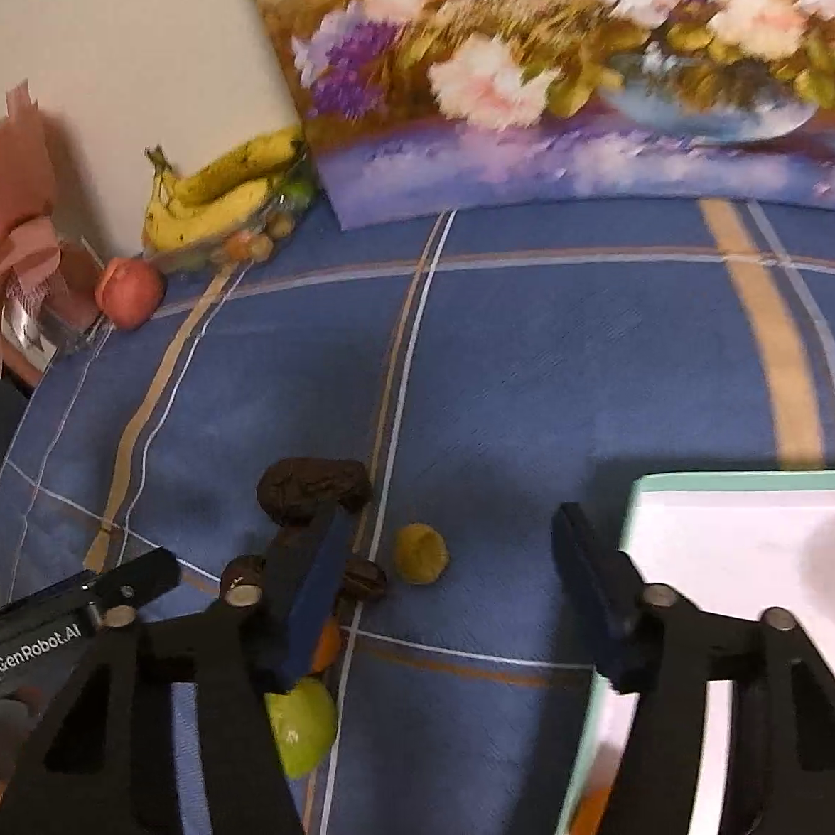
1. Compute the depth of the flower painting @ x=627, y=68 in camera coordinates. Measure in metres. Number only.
0.207
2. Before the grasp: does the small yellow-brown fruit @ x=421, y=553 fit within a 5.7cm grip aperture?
yes
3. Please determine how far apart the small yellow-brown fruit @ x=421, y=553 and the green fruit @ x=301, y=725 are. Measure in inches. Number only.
3.6
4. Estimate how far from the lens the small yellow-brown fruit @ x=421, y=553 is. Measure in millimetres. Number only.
170
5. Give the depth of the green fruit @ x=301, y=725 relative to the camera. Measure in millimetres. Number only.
129
